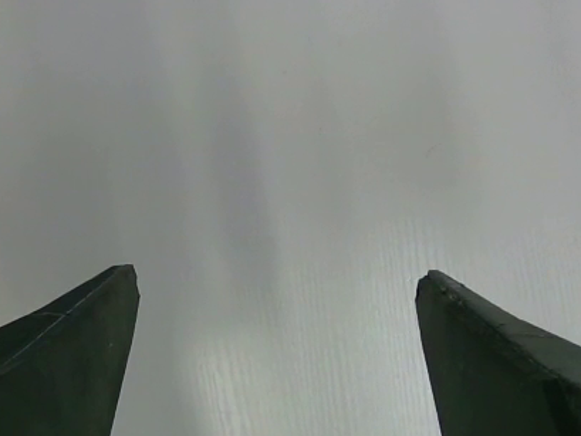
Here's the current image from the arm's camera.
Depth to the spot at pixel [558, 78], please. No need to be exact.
36cm
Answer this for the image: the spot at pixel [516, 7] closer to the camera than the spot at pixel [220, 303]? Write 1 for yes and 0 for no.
0
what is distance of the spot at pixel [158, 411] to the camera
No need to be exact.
30cm
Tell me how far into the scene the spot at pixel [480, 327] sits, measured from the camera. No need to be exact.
10cm
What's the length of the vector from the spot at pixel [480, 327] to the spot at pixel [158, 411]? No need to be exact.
24cm
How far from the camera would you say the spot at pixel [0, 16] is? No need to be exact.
29cm
